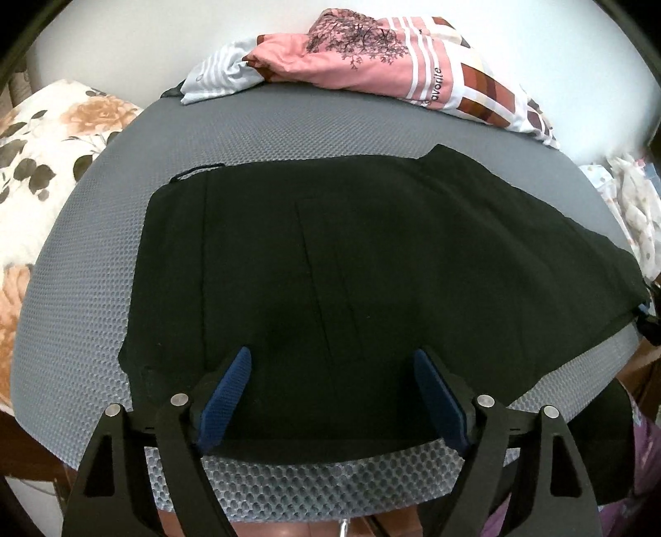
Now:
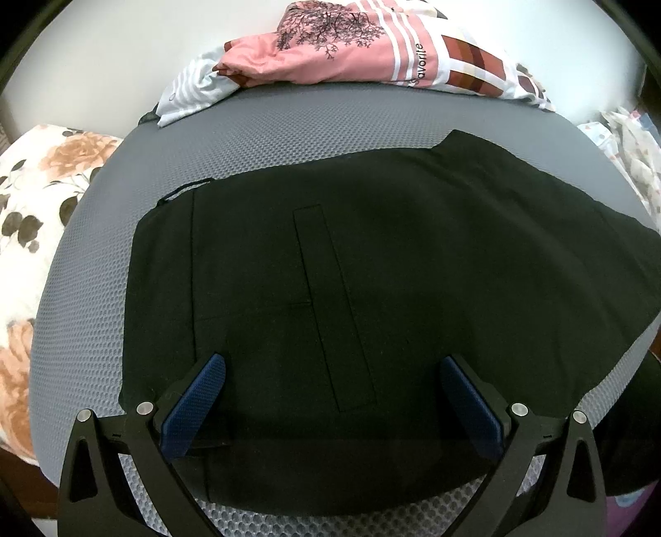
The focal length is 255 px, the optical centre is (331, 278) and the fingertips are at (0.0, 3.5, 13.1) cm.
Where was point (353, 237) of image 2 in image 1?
[348, 226]
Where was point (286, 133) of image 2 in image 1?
[300, 130]
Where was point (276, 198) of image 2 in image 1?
[284, 185]
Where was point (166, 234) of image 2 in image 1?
[179, 208]
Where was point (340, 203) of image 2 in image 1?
[340, 196]
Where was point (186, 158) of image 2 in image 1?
[205, 138]
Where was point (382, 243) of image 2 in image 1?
[372, 235]
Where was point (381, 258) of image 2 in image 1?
[370, 246]
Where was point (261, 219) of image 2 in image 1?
[269, 201]
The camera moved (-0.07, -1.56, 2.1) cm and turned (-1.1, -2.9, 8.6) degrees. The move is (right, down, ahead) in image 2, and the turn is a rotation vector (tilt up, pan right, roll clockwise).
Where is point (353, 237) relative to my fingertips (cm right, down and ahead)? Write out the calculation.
Same point in image 1: (348, 226)
Lens distortion: small
With the camera's turn undone = (348, 226) rotated by (1.1, 2.9, -8.6) degrees = (353, 218)
Disparity in y = 218 − 237 = -19 px
Pixels from centre = 218 − 278 = -60 px
Depth = (focal length × move down − pixels from centre × move ahead) ÷ disparity = (255 × (-1.56) − (-60) × 2.1) ÷ (-19) = (-397.8 − (-126)) ÷ (-19) = -271.8 ÷ (-19) = 14.3 cm
Right of the camera = (x − centre x) × depth ÷ focal length = (353 − 331) × 14.3 ÷ 255 = 1.2 cm
Down from the camera = (y − centre y) × depth ÷ focal length = (237 − 278) × 14.3 ÷ 255 = -2.3 cm
Offset = (right, down, depth) − fingertips = (1.2, -2.3, 14.3) − (0.0, 3.5, 13.1) = (1.2, -5.8, 1.2) cm
Between the fingers? no
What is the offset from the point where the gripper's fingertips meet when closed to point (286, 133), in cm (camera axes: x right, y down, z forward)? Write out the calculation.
Same point in image 1: (300, 130)
Lens distortion: too large to triangulate
Estimated depth ≈ 23.8 cm
Right of the camera ≈ -4.8 cm
Down from the camera ≈ -15.6 cm
Offset = (right, down, depth) − fingertips = (-4.8, -15.6, 23.8) − (0.0, 3.5, 13.1) = (-4.8, -19.1, 10.7) cm
Between the fingers? no
